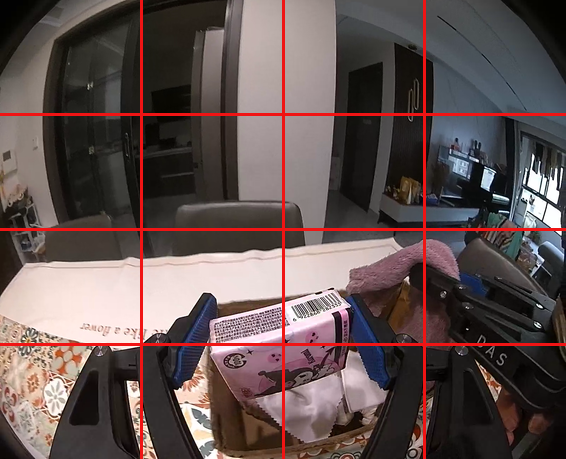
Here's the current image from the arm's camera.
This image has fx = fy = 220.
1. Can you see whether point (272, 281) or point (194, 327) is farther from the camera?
Point (272, 281)
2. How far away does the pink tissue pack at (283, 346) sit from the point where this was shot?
3.3 inches
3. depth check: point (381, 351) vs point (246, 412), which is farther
Point (246, 412)
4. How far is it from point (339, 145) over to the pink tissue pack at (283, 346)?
142.7 inches
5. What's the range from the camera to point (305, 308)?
3.7 inches
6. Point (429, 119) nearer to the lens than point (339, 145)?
Yes
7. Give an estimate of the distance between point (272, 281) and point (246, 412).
11.3 inches
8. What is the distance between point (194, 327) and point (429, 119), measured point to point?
119.2 inches
